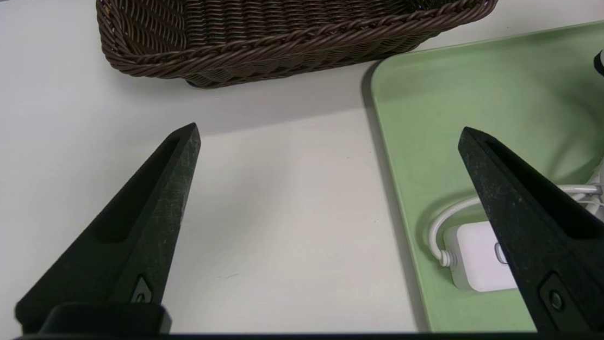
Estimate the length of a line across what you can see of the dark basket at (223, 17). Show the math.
True span ≈ 27.9 cm
Edge pixels: (98, 17), (480, 17)
Span in pixels = 480 - 98 = 382 px
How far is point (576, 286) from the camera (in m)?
0.069
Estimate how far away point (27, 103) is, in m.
0.360
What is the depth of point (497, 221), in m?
0.100
